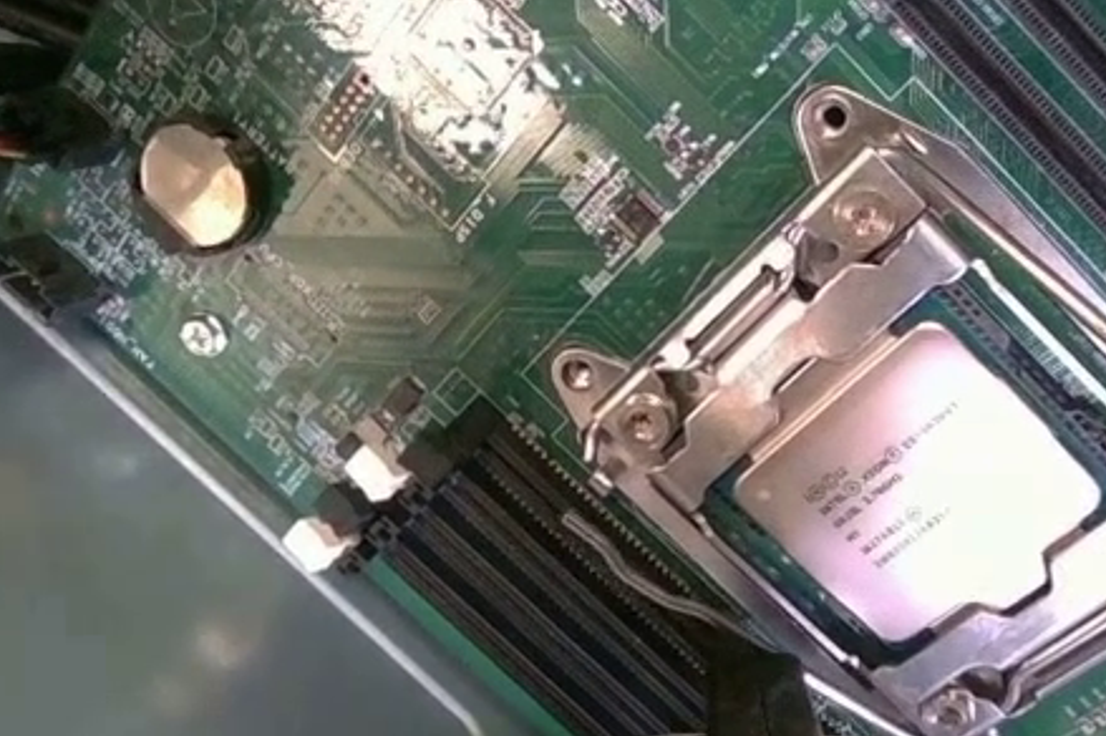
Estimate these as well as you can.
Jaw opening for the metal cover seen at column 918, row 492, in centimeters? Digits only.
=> 4.3
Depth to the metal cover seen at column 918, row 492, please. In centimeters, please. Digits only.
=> 14.6
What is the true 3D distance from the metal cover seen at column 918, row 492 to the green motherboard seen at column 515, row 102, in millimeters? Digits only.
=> 83
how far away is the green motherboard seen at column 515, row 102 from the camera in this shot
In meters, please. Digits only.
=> 0.147
